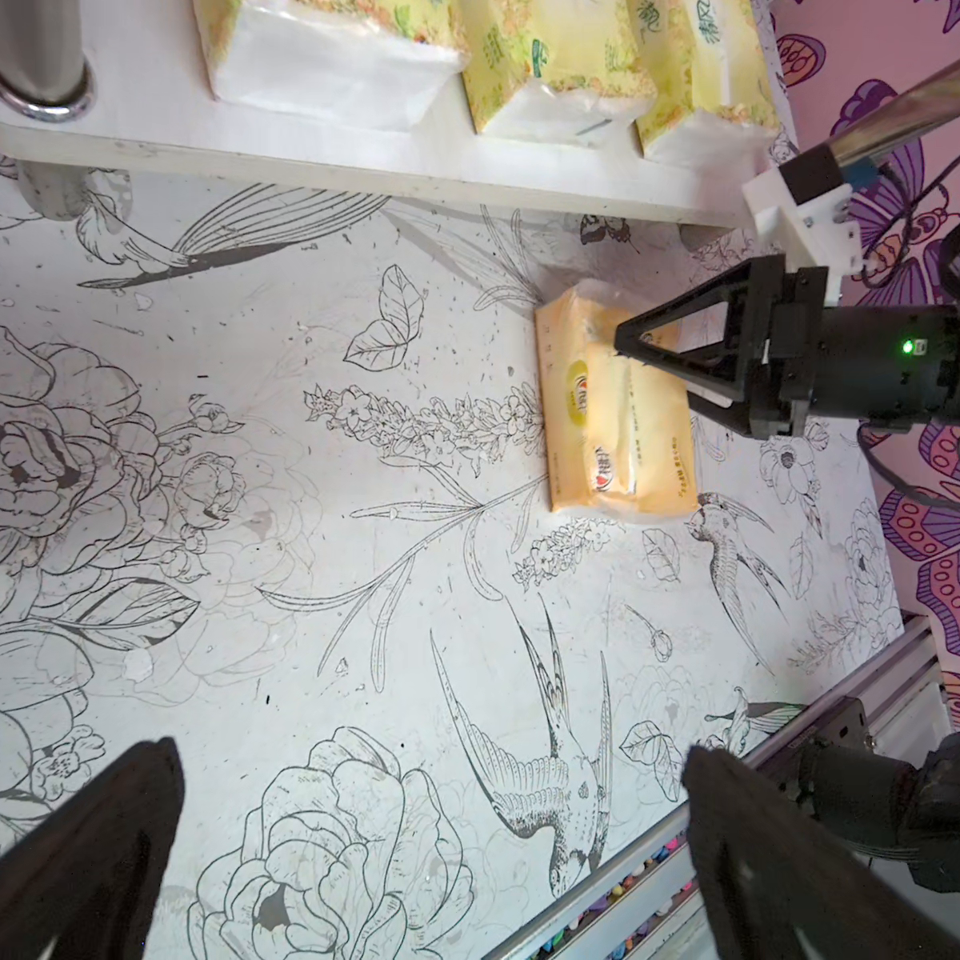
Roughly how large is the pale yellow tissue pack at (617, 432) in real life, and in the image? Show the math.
Physical size ≈ 14.3 cm
Edges: (604, 284), (626, 519)
Size in the image = √((626 - 604)² + (519 - 284)²) = 236 px
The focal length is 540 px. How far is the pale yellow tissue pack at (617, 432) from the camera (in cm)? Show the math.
Distance from the camera = focal length · physical size / size in the image = 540 · 14.3 / 236 = 32.7 cm
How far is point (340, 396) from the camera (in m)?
0.27
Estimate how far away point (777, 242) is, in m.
0.30
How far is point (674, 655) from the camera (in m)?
0.38
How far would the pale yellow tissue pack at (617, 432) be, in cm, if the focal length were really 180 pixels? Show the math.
Distance from the camera = focal length · physical size / size in the image = 180 · 14.3 / 236 = 10.9 cm
